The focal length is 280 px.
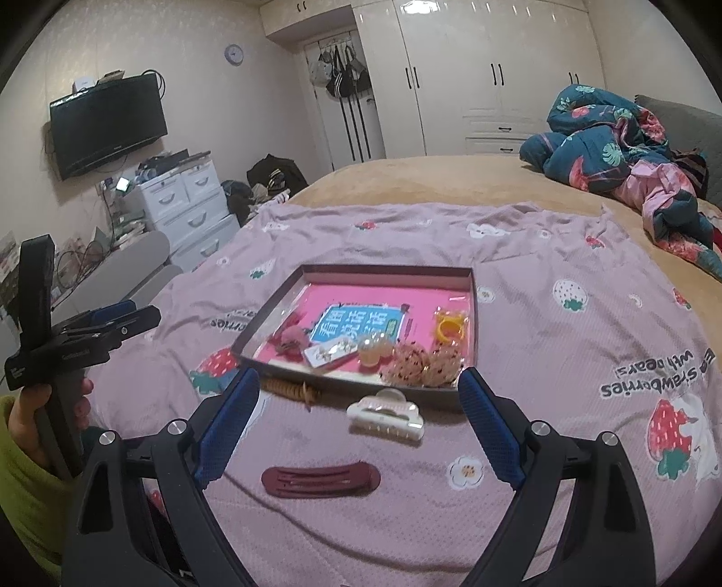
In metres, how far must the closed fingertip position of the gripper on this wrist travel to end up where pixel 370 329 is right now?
0.25

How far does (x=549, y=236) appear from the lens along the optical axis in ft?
1.60

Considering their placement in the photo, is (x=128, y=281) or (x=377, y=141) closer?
(x=128, y=281)

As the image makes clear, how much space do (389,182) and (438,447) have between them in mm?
1065

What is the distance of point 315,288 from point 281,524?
38.7cm

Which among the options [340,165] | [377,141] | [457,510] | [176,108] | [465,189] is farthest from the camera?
[340,165]

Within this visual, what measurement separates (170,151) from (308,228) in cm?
131.5

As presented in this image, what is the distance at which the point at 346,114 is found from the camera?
111.57 inches

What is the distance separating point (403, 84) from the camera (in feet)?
6.52

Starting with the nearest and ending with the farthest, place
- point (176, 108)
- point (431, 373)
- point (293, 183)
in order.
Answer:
point (431, 373) < point (176, 108) < point (293, 183)

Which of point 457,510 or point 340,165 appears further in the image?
point 340,165

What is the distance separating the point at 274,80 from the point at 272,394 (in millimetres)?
3188

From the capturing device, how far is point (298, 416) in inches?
11.23

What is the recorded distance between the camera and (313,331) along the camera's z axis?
40.2cm

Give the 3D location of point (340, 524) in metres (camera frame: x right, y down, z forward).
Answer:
(-0.016, 0.197, 0.179)

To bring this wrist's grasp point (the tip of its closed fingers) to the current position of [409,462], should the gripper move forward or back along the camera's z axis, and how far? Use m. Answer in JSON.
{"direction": "forward", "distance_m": 0.090}

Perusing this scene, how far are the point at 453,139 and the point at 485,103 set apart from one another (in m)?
0.51

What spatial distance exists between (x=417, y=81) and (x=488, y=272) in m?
2.47

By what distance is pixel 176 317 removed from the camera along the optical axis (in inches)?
19.31

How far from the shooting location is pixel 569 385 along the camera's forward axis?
0.764 feet

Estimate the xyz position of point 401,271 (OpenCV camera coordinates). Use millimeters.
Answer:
(70, -41, 447)

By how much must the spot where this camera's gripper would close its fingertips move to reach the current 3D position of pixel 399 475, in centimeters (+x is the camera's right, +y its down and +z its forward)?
(3.6, 12.5, 8.3)

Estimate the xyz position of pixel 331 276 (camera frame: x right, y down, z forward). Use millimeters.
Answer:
(-49, -36, 493)

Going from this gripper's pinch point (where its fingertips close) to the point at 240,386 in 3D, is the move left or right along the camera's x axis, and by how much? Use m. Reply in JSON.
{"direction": "left", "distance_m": 0.046}

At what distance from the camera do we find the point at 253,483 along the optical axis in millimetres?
216

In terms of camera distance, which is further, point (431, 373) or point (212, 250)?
point (212, 250)

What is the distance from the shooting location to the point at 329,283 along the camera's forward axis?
50.0 cm
